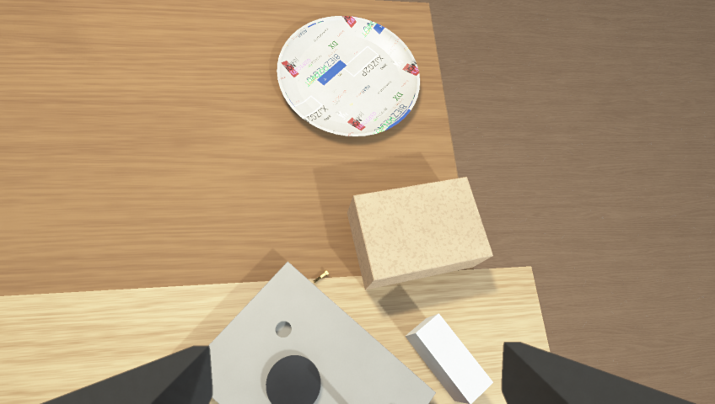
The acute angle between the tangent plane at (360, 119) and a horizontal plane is 2 degrees.
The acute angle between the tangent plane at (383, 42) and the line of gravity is 66 degrees.
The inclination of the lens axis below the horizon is 68 degrees.
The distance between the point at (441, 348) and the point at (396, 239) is 10.1 centimeters.
